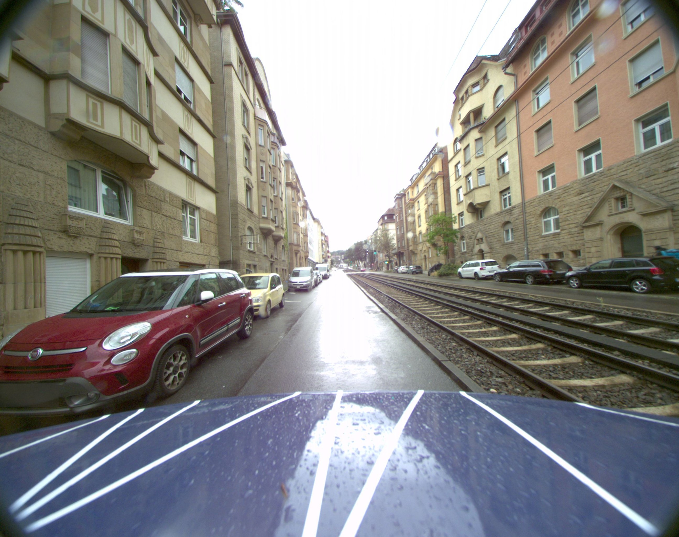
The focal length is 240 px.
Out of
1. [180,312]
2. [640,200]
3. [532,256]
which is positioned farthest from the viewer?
[532,256]

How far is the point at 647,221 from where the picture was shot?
12.3 m

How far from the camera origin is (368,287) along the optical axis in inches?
783

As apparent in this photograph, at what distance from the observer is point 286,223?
103 feet

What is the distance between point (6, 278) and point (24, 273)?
243mm

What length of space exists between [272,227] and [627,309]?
70.5 feet

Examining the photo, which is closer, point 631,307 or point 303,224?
point 631,307

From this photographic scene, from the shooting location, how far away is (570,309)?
7.67 m

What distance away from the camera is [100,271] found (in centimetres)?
671

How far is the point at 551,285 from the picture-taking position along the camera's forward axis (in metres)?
14.3

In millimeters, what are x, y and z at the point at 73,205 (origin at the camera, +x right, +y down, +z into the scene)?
(-7327, -1791, 6526)

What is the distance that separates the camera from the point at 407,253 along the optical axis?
57.6 m

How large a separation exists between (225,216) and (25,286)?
12109 millimetres

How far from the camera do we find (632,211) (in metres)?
12.9

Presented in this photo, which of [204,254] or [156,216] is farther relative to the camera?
[204,254]

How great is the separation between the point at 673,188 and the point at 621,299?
7.45m

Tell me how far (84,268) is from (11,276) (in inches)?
66.7

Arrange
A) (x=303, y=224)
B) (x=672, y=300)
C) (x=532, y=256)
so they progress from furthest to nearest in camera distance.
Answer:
1. (x=303, y=224)
2. (x=532, y=256)
3. (x=672, y=300)

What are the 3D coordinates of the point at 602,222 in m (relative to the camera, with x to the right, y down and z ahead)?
(15.83, -2.92, 14.39)

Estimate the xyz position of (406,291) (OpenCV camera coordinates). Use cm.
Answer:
(433, 133, 1571)

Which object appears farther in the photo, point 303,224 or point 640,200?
point 303,224

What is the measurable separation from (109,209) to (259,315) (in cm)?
601

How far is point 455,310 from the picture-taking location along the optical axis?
8.11 metres
